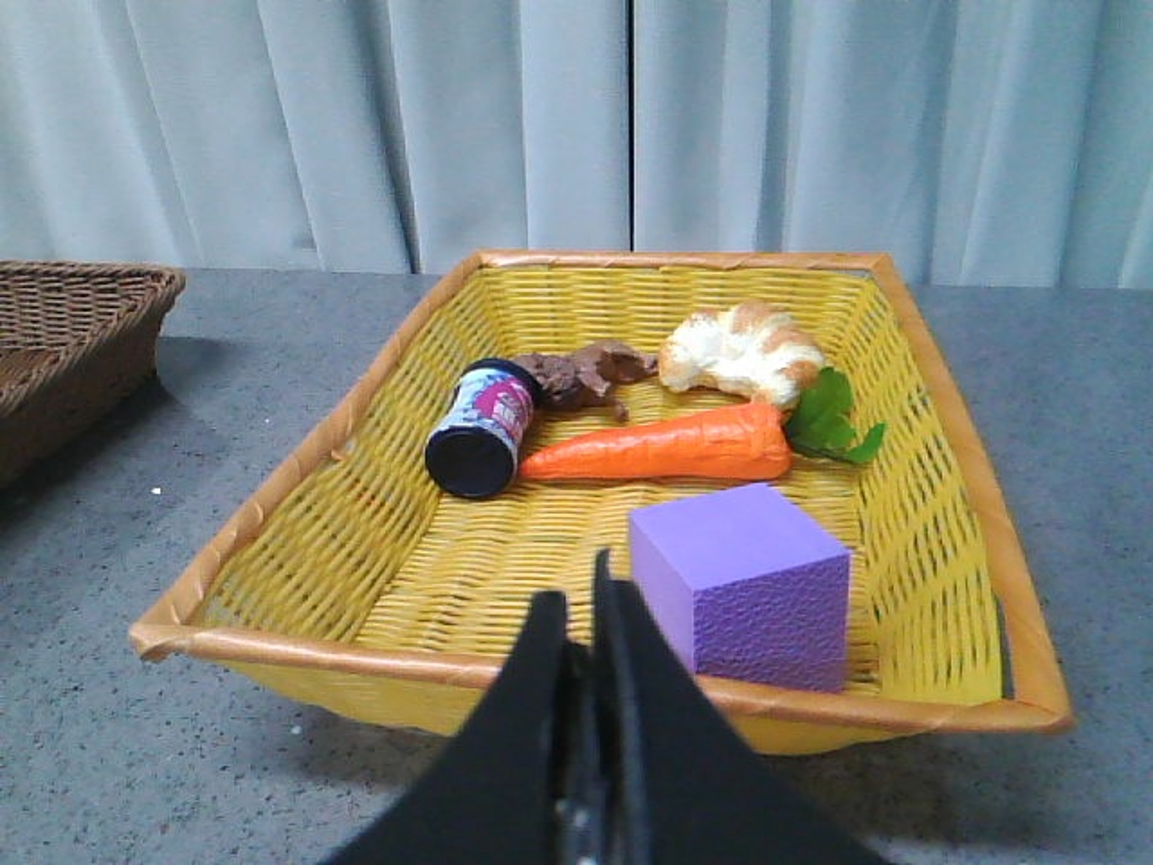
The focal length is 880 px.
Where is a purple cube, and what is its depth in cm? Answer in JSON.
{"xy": [743, 581], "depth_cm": 29.2}
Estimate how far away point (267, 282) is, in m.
0.773
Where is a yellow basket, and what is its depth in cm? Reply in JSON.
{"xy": [366, 593], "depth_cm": 38.9}
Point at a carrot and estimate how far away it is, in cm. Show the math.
Location: (730, 440)
Endpoints: (566, 440), (786, 440)
Span in the image = 786 - 566 = 220 px
Physical span: about 11.4 cm
Distance from the camera = focal length * physical span / span in the image = 880 * 11.4 / 220 = 45.6 cm
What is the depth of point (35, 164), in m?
0.803
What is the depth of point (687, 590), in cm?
29.2
